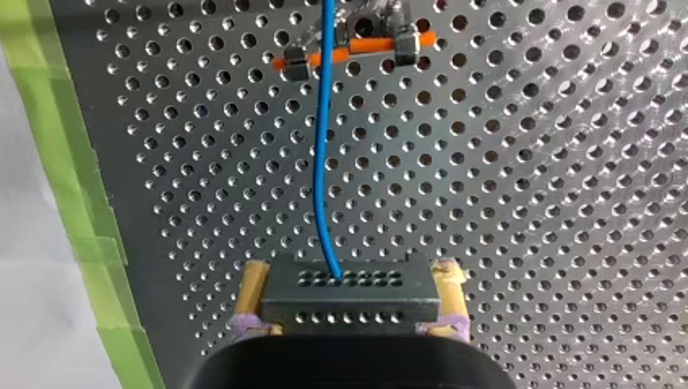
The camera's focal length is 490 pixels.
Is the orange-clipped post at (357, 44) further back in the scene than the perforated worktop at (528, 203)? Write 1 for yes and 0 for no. 0
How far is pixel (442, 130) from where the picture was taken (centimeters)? Close to 29.8cm.
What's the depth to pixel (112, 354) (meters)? 0.432m or so.
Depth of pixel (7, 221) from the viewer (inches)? Maybe 14.8in.
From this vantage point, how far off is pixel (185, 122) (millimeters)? 314mm or so.
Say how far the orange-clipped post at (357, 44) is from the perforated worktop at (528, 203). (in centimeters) 22.6cm or so.
